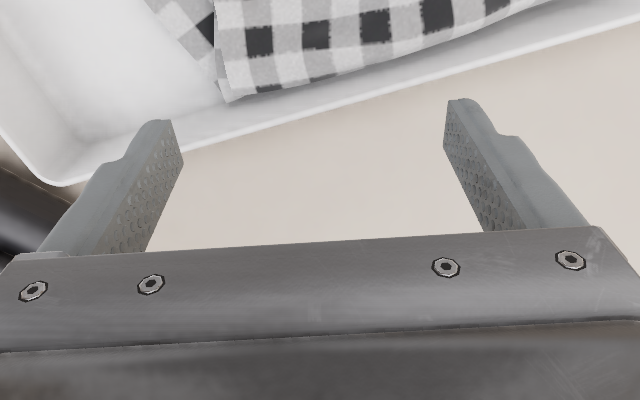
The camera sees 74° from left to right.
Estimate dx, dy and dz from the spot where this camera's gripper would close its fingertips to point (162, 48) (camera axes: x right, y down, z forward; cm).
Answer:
(-7.9, -5.4, 6.2)

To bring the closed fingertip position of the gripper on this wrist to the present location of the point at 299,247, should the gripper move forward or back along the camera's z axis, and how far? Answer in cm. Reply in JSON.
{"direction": "back", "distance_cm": 8.4}

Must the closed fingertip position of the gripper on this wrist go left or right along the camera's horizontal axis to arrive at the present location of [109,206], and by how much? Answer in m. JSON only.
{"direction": "left", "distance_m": 0.053}

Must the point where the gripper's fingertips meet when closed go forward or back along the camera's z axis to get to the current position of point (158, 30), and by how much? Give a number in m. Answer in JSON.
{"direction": "forward", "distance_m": 0.057}

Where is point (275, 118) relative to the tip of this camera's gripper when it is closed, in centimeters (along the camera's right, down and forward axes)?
(-1.7, -1.3, 3.9)

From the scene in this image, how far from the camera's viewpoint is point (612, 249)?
0.238 feet

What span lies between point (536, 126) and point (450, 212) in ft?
0.257

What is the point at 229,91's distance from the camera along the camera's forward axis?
223mm

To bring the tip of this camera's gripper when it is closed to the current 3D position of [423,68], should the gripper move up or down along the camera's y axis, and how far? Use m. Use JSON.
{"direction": "up", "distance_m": 0.035}

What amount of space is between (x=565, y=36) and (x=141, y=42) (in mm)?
202

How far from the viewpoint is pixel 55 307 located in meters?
0.071

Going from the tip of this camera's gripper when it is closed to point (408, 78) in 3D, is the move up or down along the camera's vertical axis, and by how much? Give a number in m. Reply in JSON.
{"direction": "up", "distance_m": 0.029}

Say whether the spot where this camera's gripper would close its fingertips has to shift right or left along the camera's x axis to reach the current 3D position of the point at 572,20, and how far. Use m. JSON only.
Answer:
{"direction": "right", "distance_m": 0.115}

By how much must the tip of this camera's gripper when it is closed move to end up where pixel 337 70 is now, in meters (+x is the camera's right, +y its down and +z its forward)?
(0.012, -0.038, 0.047)

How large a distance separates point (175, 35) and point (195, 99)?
0.123ft

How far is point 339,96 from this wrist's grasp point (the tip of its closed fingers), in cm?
4.5

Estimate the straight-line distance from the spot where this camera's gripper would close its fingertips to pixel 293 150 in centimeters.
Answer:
10.7

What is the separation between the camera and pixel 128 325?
0.219 ft

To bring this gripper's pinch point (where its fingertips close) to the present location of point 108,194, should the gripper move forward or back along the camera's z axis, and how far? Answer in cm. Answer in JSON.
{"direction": "back", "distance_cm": 4.3}

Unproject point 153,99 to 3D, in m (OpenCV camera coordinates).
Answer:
(-0.094, -0.057, 0.241)
